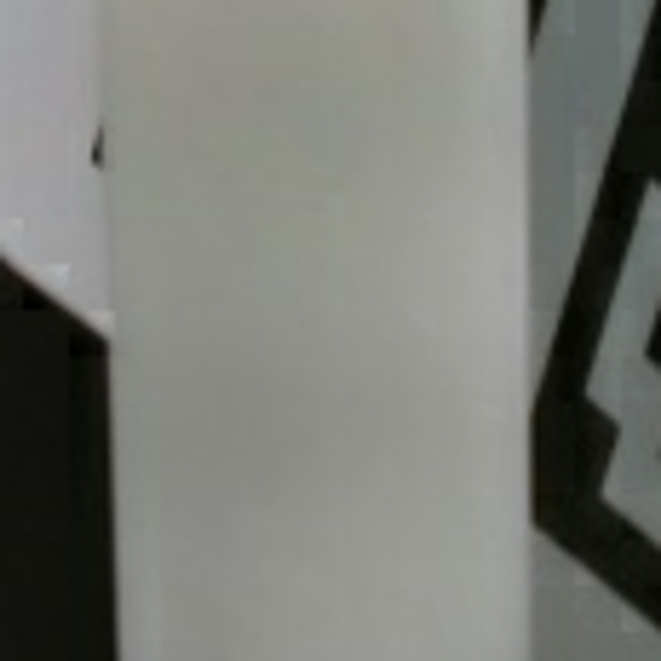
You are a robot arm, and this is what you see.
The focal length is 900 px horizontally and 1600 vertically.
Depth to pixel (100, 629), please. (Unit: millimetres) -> About 120 mm.
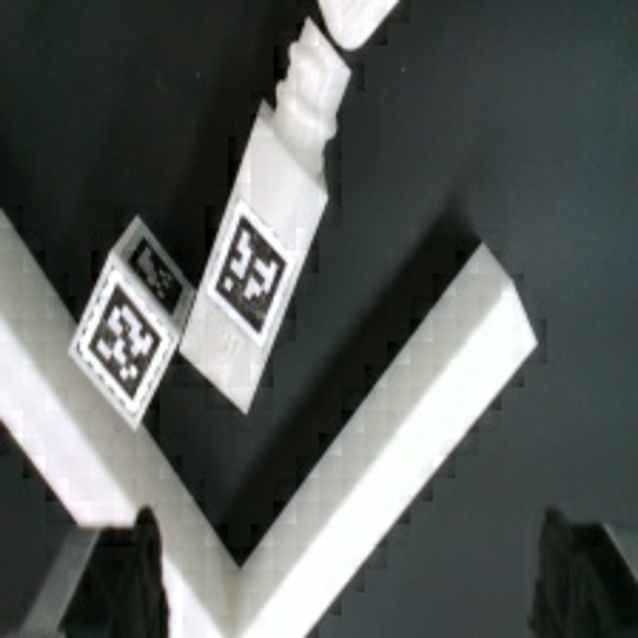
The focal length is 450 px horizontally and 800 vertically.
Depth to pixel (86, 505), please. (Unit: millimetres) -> About 188 mm.
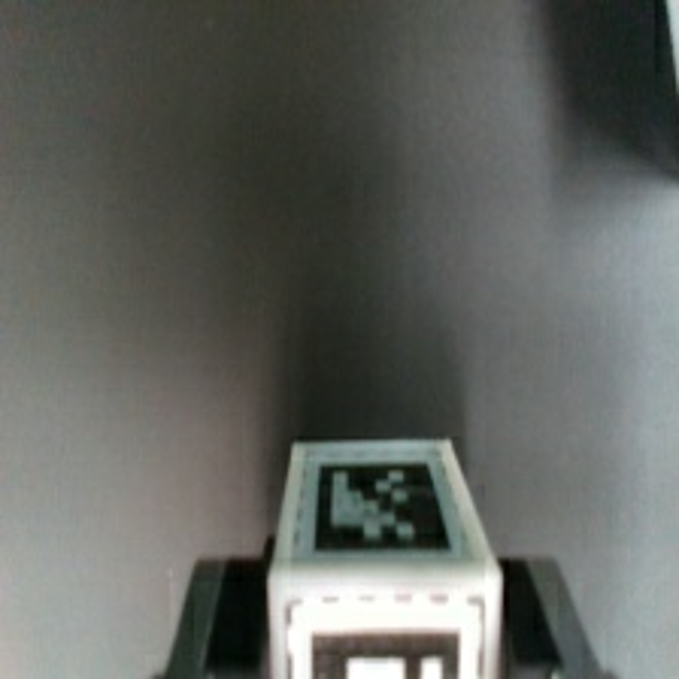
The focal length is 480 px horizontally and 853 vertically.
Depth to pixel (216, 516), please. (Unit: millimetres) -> About 97 mm.
